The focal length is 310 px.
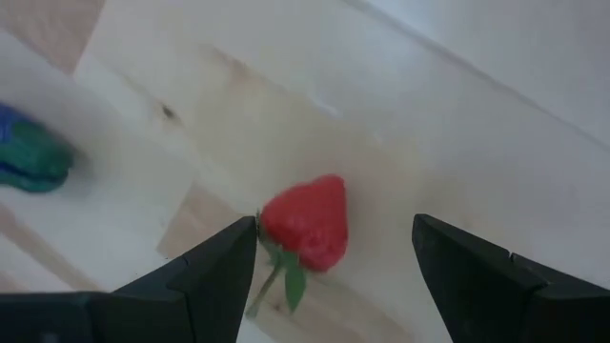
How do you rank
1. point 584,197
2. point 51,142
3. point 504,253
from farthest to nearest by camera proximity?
point 51,142, point 584,197, point 504,253

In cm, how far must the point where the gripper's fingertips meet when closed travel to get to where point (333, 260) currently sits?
1.3

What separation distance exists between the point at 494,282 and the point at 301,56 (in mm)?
96

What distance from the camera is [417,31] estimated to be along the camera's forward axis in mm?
110

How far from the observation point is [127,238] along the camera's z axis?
140mm

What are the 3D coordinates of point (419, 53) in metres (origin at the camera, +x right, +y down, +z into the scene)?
(0.041, -0.043, 0.111)

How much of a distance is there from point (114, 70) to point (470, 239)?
0.150 m

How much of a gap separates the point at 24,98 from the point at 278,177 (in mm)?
126

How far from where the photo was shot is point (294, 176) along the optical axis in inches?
4.86

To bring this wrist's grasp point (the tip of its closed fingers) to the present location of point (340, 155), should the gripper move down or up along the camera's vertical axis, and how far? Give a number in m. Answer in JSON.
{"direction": "up", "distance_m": 0.025}

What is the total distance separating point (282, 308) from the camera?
130 millimetres

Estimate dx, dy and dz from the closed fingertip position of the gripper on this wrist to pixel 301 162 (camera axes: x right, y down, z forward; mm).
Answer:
(-12, -23, 13)

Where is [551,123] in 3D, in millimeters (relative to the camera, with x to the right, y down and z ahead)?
(85, -17, 106)

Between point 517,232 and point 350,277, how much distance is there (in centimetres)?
6.3

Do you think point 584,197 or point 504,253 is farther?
point 584,197

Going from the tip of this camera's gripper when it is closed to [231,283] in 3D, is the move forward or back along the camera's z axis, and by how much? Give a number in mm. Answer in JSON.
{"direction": "back", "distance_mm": 30}

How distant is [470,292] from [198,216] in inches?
4.10

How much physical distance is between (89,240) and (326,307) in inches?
4.48

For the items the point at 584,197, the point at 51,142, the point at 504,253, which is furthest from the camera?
the point at 51,142

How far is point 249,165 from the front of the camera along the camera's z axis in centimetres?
12.6

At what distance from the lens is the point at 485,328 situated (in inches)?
2.75

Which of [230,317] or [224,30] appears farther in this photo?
[224,30]

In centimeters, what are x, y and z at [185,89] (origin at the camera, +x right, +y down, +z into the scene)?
(-5.0, -3.5, 12.8)

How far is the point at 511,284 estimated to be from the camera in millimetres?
61

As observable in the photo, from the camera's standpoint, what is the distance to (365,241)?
4.76 inches

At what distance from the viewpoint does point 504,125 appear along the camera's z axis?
0.355 feet

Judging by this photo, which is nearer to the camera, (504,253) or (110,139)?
(504,253)
